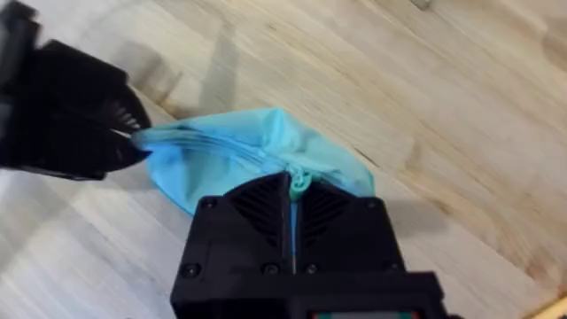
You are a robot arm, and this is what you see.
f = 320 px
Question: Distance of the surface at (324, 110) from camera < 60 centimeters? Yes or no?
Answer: Yes.

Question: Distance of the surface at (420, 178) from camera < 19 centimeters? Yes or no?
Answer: No.

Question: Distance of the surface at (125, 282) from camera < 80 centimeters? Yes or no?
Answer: Yes.

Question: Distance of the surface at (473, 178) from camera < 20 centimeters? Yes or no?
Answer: No.

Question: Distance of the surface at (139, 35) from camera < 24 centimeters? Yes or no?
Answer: No.

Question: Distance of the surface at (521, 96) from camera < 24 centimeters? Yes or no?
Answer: No.

